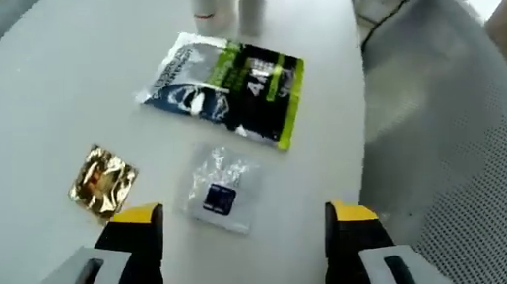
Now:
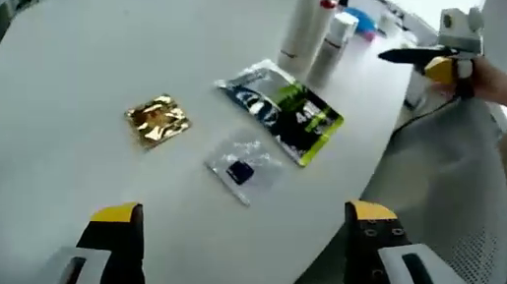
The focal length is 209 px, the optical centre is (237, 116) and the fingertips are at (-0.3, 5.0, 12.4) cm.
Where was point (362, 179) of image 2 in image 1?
[356, 121]
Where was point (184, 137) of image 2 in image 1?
[137, 189]
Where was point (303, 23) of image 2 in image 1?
out of view
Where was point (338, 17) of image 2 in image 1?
out of view
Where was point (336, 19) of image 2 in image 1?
out of view
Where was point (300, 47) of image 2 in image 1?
[215, 0]
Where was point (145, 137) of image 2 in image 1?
[101, 213]
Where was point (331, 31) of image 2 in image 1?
out of view
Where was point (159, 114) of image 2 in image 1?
[99, 176]
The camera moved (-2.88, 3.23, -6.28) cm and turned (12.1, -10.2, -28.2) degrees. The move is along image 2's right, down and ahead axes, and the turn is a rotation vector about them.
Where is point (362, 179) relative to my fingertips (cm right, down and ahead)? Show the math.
Match in image 1: (356, 121)
Lens distortion: large, but it mostly cancels out here
Without the rotation = (356, 121) rotated by (-12.1, 10.2, 28.2) degrees = (387, 246)
Parallax in y = 246 - 179 = 67 px
Pixels from centre = 246 - 116 = 130 px
Depth = (focal length * move down - pixels from centre * move ahead) / parallax = (209 * 3.23 - 130 * (-6.28)) / 67 = (675.07 - (-816.4)) / 67 = 1491.47 / 67 = 22.3 cm
Right of the camera: about 16.0 cm
Down from the camera: about 7.9 cm
From the fingertips = (right, down, depth) - fingertips = (16.0, 7.9, 22.3) - (-0.3, 5.0, 12.4) = (16.3, 2.9, 9.9) cm
If I closed now, would that point be between the fingertips? no
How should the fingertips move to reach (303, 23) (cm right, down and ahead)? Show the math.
Match in image 1: out of view, so can't triangulate
Depth by eye: about 26.9 cm
Right of the camera: about 9.6 cm
Down from the camera: about -13.5 cm
From the fingertips = (right, down, depth) - fingertips = (9.6, -13.5, 26.9) - (-0.3, 5.0, 12.4) = (9.9, -18.5, 14.5) cm
If I closed now, would that point be between the fingertips? no
